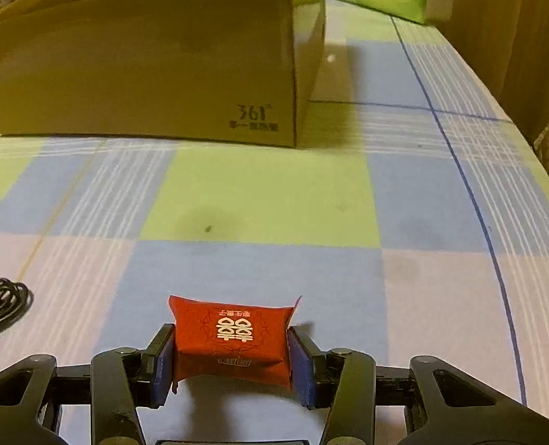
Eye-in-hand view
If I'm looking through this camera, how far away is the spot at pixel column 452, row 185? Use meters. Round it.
Its depth is about 0.25 meters.
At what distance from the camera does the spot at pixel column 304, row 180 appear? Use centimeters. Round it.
The depth is 26 centimeters.
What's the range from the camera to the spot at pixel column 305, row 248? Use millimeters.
I'd say 218 millimeters.
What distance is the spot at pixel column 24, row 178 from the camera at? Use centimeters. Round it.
28 centimeters from the camera.
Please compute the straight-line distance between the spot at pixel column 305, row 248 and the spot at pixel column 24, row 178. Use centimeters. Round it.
~24 centimeters
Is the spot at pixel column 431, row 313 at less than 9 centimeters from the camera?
no
